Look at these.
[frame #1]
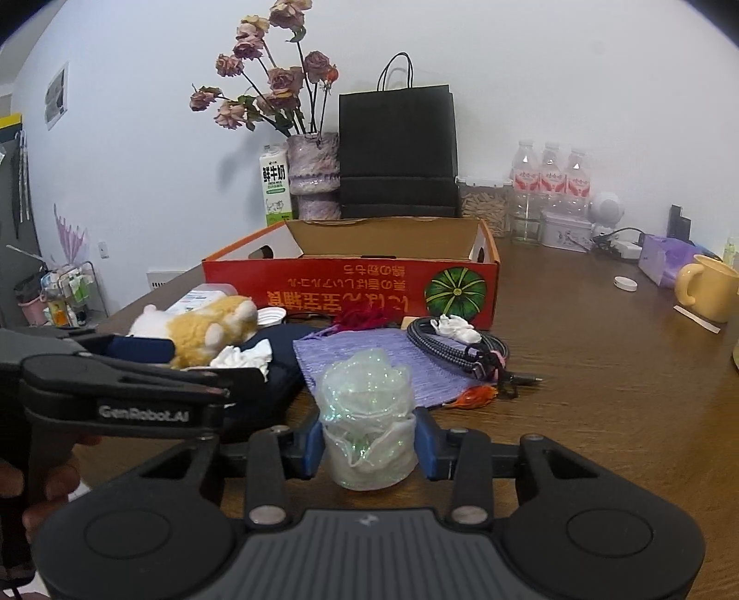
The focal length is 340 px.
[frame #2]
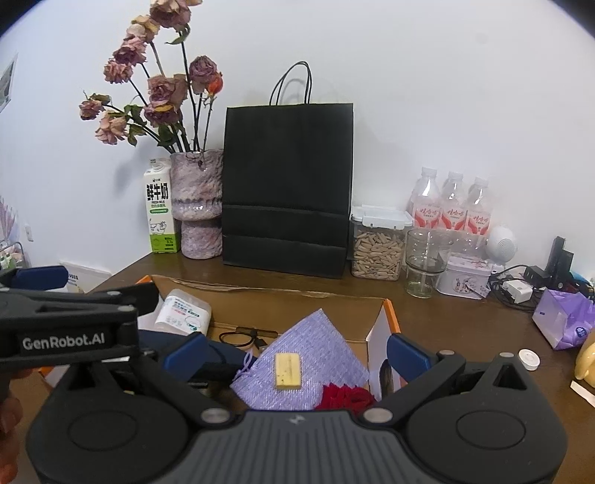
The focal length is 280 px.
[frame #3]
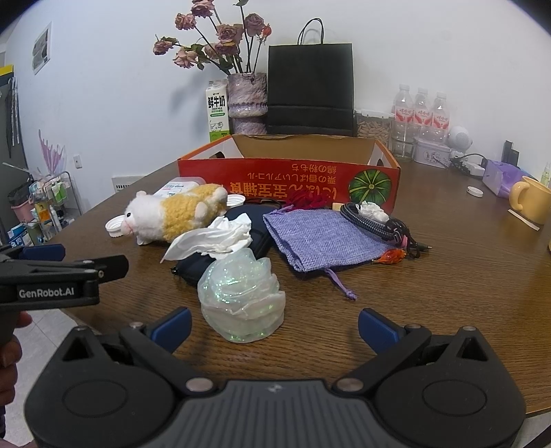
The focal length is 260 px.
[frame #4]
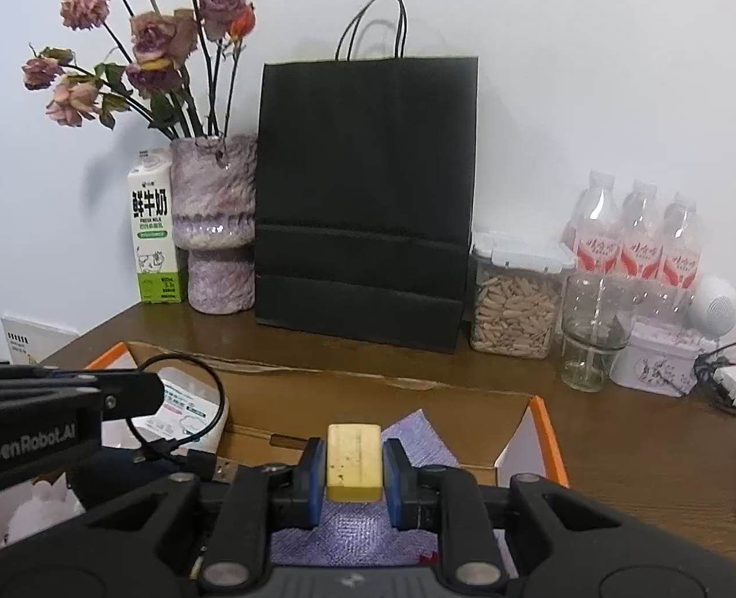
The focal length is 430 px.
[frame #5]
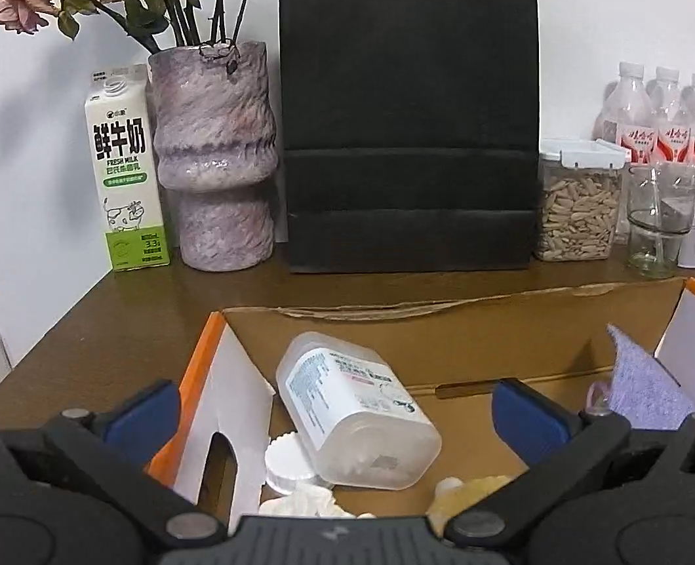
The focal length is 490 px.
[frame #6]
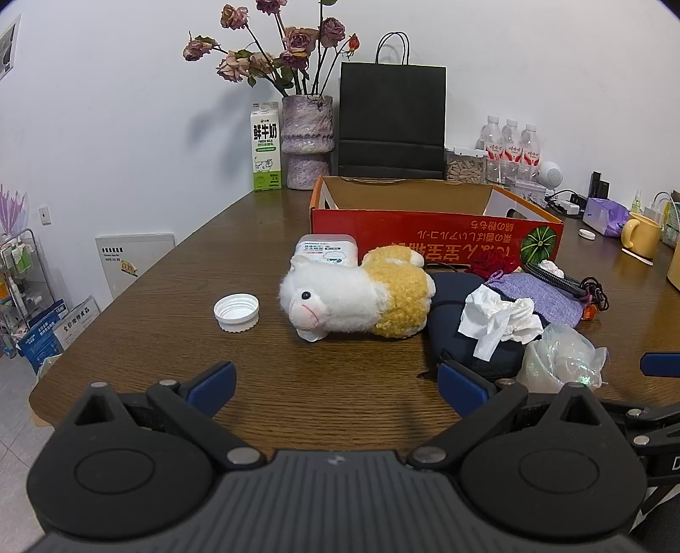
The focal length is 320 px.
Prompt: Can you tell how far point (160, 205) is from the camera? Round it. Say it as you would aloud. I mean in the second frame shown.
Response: Sixty-one centimetres

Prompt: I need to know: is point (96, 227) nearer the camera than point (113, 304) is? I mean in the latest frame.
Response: No

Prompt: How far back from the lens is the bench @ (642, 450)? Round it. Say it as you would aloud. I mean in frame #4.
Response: Thirty-two centimetres

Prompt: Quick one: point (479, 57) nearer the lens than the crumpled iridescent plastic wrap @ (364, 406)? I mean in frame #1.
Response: No

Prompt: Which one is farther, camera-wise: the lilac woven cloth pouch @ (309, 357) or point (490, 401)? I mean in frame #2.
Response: The lilac woven cloth pouch @ (309, 357)

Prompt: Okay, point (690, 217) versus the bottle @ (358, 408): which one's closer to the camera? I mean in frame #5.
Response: The bottle @ (358, 408)

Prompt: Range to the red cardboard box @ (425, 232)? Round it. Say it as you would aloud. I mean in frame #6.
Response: Thirty-five centimetres

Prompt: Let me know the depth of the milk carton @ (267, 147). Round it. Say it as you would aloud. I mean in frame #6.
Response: Seventy-six centimetres

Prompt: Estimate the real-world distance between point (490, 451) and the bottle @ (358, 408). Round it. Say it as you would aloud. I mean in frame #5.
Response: Ten centimetres

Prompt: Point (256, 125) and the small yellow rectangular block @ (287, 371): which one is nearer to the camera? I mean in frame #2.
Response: The small yellow rectangular block @ (287, 371)

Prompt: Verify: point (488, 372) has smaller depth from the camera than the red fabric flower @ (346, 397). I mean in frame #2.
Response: Yes

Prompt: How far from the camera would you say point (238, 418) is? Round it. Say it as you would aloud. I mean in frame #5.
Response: Twenty-six centimetres

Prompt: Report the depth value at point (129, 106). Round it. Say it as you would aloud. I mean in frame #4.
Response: Forty-seven centimetres

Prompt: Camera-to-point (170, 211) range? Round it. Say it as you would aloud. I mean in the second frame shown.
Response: Sixty-one centimetres

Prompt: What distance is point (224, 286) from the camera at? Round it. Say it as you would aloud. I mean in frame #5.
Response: Fifty-one centimetres

